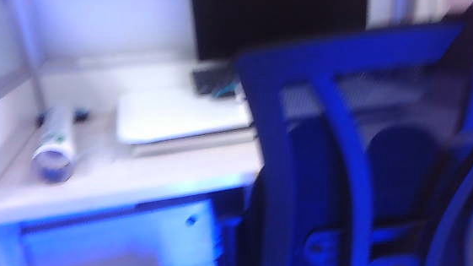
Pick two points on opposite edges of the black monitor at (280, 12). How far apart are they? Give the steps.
Actual span ≈ 50.7 cm
Opposite edges: (194, 12), (365, 12)
Apparent span = 365 − 194 = 171 px
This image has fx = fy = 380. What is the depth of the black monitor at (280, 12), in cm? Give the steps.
Depth = focal length × actual span ÷ apparent span = 380 × 50.7 ÷ 171 = 112.7 cm
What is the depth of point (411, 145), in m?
0.51
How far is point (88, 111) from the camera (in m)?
1.19
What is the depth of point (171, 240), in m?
0.93
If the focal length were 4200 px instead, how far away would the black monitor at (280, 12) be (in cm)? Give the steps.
Depth = focal length × actual span ÷ apparent span = 4200 × 50.7 ÷ 171 = 1245.3 cm
